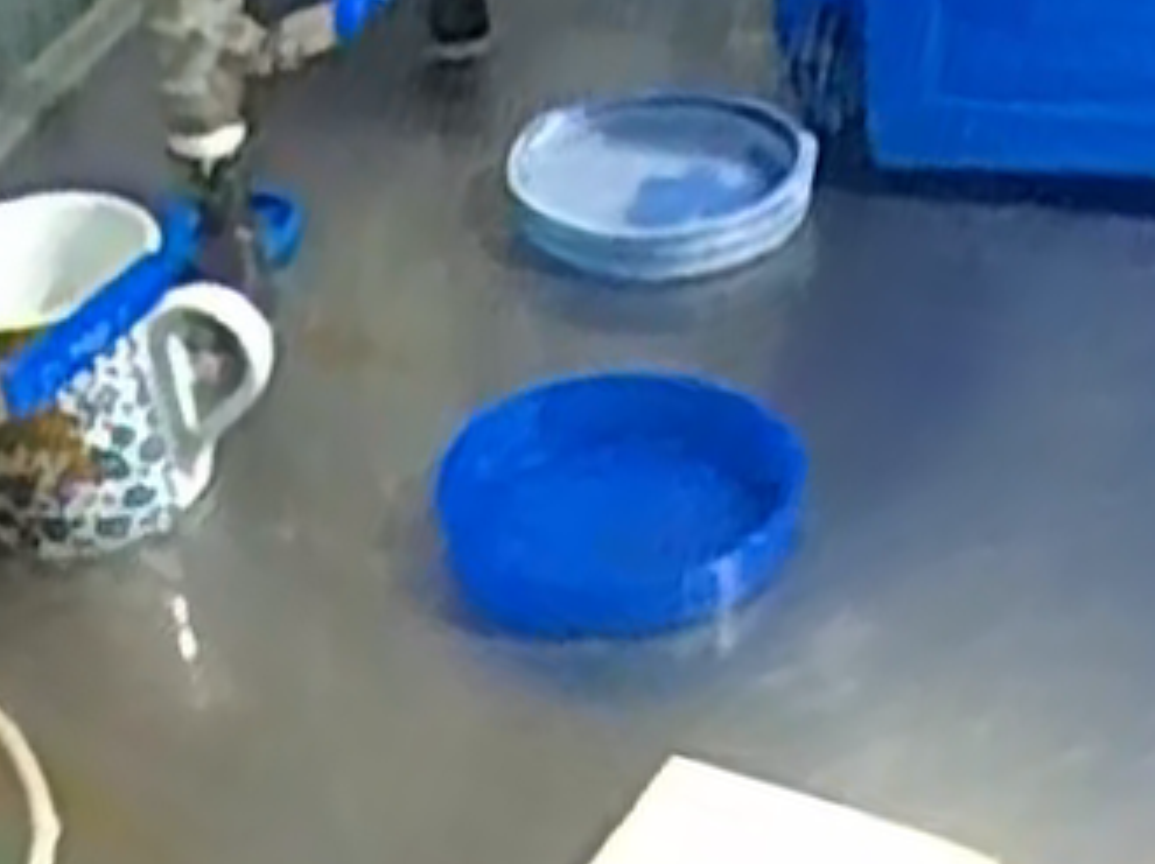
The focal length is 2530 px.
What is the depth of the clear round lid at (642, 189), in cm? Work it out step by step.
Opposite edges: (504, 189), (815, 189)
Real size ≈ 12.8 cm
Size in the image = 815 − 504 = 311 px
Depth = focal length × real size ÷ size in the image = 2530 × 12.8 ÷ 311 = 104.1 cm
